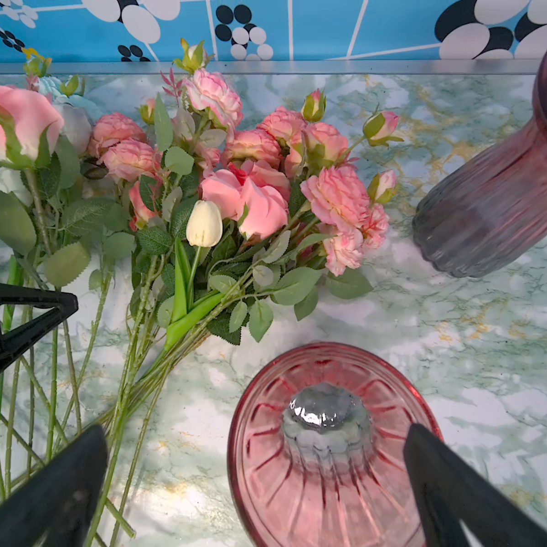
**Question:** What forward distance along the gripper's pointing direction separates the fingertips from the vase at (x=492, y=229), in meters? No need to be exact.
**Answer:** 0.18 meters

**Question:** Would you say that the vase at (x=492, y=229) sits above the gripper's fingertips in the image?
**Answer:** Yes

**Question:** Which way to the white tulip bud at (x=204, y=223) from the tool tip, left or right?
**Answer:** Left

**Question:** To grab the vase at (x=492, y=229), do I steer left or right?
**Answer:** Right

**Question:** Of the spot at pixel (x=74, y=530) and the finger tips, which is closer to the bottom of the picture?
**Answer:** The spot at pixel (x=74, y=530)

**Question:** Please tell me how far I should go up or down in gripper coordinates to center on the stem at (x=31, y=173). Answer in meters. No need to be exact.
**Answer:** Up 0.04 meters

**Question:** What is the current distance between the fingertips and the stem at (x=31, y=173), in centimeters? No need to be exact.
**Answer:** 30 centimeters

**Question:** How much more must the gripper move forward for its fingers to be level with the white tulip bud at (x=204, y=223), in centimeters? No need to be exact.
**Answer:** 22 centimeters

